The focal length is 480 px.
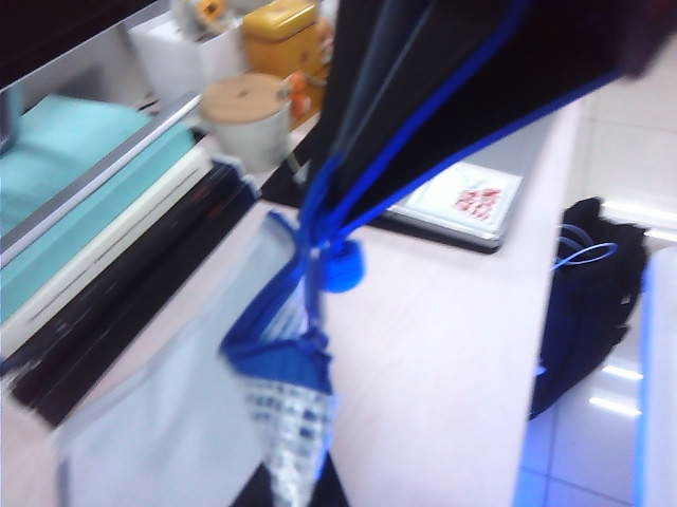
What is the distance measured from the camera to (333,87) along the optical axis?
111 millimetres

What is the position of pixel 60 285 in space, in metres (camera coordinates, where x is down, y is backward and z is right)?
(0.024, -0.374, -0.222)

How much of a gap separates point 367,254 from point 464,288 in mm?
98

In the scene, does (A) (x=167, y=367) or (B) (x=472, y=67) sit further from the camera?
(A) (x=167, y=367)

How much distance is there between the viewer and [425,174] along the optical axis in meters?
0.116

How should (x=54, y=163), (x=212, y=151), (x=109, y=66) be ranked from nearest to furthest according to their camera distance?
(x=54, y=163)
(x=212, y=151)
(x=109, y=66)

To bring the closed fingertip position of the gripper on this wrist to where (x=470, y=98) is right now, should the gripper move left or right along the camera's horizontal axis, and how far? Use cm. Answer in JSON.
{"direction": "right", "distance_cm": 3.8}

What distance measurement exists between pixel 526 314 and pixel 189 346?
0.285m

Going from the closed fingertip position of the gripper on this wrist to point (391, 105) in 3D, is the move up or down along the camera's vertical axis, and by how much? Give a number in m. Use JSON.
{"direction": "up", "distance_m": 0.068}

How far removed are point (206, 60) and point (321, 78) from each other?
0.505 feet

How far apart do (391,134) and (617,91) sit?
2597mm

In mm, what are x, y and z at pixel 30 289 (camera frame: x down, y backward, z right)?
(26, -355, -233)

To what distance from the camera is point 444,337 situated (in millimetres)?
398

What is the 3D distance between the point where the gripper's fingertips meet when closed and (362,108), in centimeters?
7.1

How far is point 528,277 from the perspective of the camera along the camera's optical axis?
0.438m

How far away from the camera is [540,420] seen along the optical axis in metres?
1.144

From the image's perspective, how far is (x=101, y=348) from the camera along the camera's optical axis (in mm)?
385

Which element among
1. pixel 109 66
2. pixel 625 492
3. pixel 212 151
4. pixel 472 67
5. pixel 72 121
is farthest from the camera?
pixel 625 492

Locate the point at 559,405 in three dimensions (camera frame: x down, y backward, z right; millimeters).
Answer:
(364, -1167, 511)

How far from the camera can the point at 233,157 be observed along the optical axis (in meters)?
0.548

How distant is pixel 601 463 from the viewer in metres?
1.075

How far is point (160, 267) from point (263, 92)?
9.26 inches

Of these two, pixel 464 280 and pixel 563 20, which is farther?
pixel 464 280

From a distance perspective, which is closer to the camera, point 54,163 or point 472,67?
point 472,67

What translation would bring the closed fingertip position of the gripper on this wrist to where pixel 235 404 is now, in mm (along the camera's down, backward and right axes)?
(75, -267, -75)

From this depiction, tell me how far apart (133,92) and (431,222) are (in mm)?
474

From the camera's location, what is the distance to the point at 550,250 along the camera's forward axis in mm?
459
